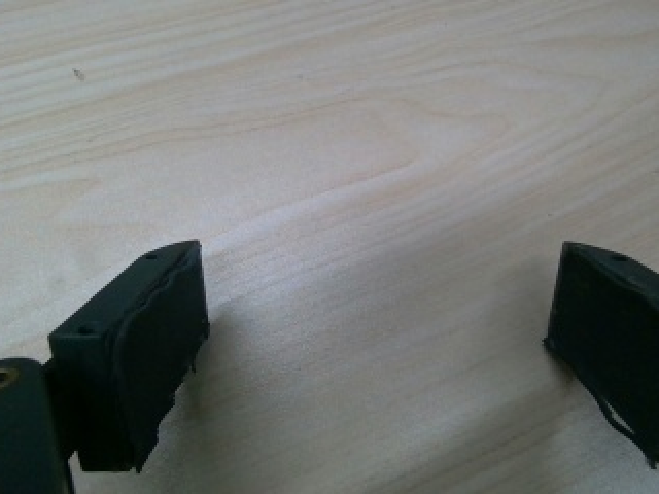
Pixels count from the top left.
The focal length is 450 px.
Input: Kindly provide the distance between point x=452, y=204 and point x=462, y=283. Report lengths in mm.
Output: 23 millimeters
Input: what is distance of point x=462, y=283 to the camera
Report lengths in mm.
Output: 108 millimeters
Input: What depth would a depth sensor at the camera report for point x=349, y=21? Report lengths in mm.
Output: 155 millimeters
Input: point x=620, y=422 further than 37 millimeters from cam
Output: yes
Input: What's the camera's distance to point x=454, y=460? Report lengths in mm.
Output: 90 millimeters
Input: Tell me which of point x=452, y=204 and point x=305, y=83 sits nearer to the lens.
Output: point x=452, y=204
